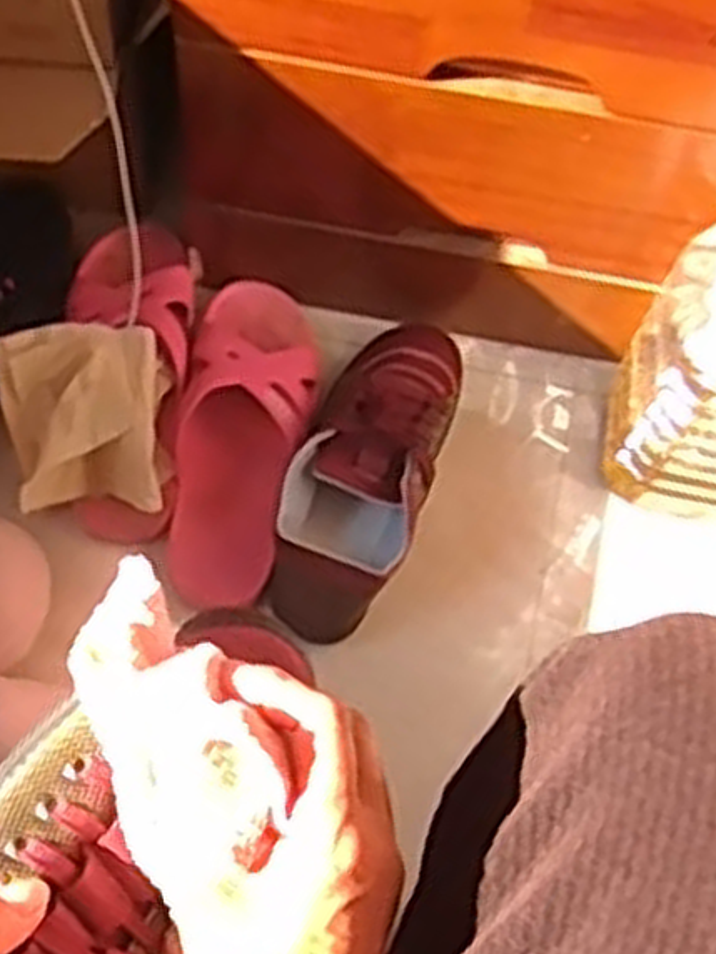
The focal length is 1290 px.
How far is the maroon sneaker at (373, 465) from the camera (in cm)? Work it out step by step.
Edge pixels: (414, 324), (304, 641)
True size across the view ≈ 23.2 cm
Size in the image = √((414 - 304)² + (641 - 324)²) = 336 px
Depth = focal length · true size / size in the image = 1290 · 23.2 / 336 = 89.1 cm
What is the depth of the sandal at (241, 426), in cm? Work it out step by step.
Edge pixels: (271, 284), (200, 611)
True size across the view ≈ 23.5 cm
Size in the image = √((271 - 200)² + (611 - 284)²) = 335 px
Depth = focal length · true size / size in the image = 1290 · 23.5 / 335 = 90.5 cm
